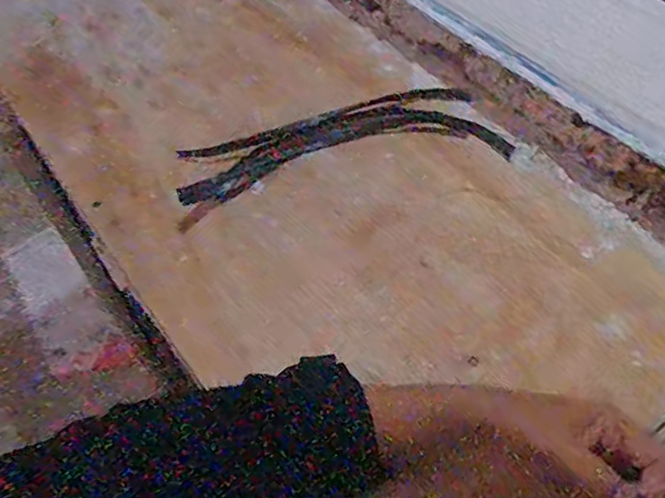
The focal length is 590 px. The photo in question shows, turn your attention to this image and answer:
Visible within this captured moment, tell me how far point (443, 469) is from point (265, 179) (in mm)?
290

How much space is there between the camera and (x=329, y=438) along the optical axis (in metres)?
0.398

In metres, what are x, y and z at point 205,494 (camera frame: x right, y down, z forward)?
(-0.080, 0.155, 0.375)

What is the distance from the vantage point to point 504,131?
22.42 inches

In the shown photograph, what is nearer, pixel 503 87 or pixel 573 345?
pixel 573 345

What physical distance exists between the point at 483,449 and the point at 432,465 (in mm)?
36

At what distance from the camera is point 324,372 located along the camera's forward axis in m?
0.409

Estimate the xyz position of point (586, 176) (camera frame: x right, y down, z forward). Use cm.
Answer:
(23.1, -6.6, 53.9)

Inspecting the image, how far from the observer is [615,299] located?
47.1 centimetres

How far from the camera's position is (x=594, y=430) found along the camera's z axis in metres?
0.408

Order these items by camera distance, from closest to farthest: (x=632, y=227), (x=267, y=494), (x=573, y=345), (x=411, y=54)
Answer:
(x=267, y=494) < (x=573, y=345) < (x=632, y=227) < (x=411, y=54)

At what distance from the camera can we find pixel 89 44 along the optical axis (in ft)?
2.226

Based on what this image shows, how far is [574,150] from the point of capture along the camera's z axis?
55.3cm

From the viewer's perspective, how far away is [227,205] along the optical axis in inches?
20.59

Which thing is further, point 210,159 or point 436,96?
point 436,96

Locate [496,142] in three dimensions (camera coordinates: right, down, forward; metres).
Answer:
(0.155, -0.100, 0.562)

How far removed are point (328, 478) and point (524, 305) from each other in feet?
0.669

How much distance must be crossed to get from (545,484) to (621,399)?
0.301 feet

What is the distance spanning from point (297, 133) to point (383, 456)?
0.307 metres

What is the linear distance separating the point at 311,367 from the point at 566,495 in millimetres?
183

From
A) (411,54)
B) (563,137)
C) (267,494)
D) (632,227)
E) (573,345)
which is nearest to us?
(267,494)

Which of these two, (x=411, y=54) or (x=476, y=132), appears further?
(x=411, y=54)

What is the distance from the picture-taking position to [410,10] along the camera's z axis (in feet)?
2.050
